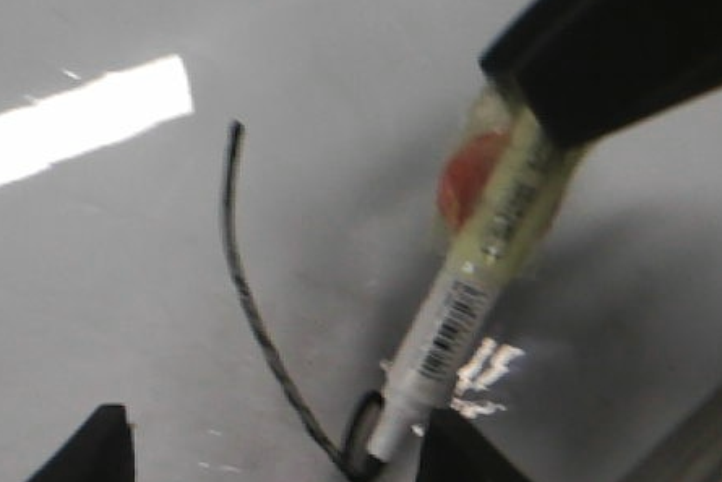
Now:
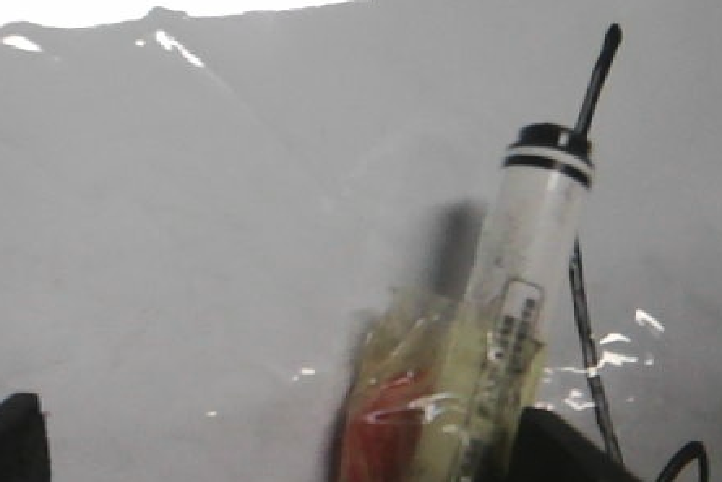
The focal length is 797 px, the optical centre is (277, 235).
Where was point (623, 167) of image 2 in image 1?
[259, 223]
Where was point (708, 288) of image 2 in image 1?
[350, 285]
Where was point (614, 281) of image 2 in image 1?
[276, 304]
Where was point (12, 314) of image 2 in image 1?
out of view
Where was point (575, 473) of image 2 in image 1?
on the gripper
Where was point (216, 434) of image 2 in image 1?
out of view
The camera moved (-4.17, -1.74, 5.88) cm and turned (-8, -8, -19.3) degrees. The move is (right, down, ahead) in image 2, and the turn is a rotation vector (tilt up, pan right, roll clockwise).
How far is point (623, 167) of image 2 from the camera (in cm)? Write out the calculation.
Same point in image 1: (259, 223)
Lens distortion: small
With the camera's turn undone = (259, 223) rotated by (8, 8, 19.3) degrees = (393, 126)
Parallax in x = 393 − 623 = -230 px
Pixels from centre = 393 − 277 = 116 px
Depth = (focal length × move right − pixels from centre × move ahead) ÷ parallax = (797 × (-4.17) − 116 × 5.88) ÷ (-230) = (-3323.49 − 682.08) ÷ (-230) = -4005.57 ÷ (-230) = 17.4 cm
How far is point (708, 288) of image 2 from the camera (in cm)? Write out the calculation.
Same point in image 1: (350, 285)
Lens distortion: small
With the camera's turn undone = (350, 285) rotated by (8, 8, 19.3) degrees = (460, 216)
Parallax in x = 460 − 708 = -248 px
Pixels from centre = 460 − 277 = 183 px
Depth = (focal length × move right − pixels from centre × move ahead) ÷ parallax = (797 × (-4.17) − 183 × 5.88) ÷ (-248) = (-3323.49 − 1076.04) ÷ (-248) = -4399.53 ÷ (-248) = 17.7 cm
